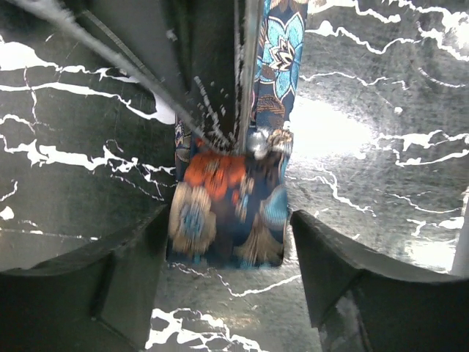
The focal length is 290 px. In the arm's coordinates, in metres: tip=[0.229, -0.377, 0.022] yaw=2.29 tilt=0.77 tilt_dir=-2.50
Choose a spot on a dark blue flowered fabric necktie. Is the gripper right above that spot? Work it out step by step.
Dark blue flowered fabric necktie: pixel (229, 216)
Where the gripper would land: (231, 215)
Error right in the image ≈ -0.003 m
Error up in the image ≈ 0.008 m
Image right, in the arm's axes = (cos(yaw), sin(yaw)) = (cos(2.29), sin(2.29)) = (-0.659, 0.752)
Image up, in the arm's axes = (-sin(yaw), cos(yaw)) = (-0.752, -0.659)
Move = error right × image right + error up × image up = -0.003 × (-0.659, 0.752) + 0.008 × (-0.752, -0.659) = (-0.004, -0.008) m
New position = tip + move = (0.229, -0.377) + (-0.004, -0.008) = (0.225, -0.385) m
Length of the move = √((-0.004)² + (-0.008)²) = 0.009 m
Lined up (within 0.02 m)? 0.009 < 0.02, so yes
